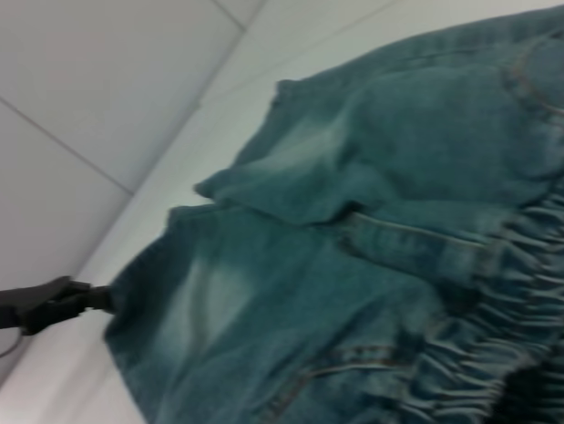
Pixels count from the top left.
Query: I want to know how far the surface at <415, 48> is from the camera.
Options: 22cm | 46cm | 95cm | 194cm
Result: 46cm
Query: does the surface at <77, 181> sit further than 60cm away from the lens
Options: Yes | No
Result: Yes
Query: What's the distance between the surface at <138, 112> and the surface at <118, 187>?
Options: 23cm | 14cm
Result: 14cm
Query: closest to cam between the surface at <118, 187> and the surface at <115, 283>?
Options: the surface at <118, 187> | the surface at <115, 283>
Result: the surface at <115, 283>
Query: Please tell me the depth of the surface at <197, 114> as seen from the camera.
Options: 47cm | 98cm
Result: 98cm
